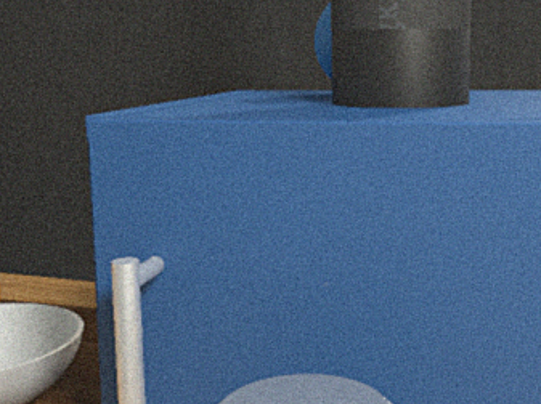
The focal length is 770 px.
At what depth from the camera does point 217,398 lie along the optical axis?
0.358 meters

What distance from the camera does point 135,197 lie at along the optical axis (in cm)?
35.0

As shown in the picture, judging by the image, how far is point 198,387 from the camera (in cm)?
36.0

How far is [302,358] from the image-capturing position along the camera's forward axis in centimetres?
34.4

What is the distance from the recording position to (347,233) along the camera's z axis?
0.327 meters

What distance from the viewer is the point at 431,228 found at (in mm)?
318

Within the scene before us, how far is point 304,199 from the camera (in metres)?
0.330

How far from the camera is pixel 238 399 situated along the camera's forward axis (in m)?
0.271

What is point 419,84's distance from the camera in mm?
382

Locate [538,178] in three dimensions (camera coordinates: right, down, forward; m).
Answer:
(0.108, -0.009, 0.302)
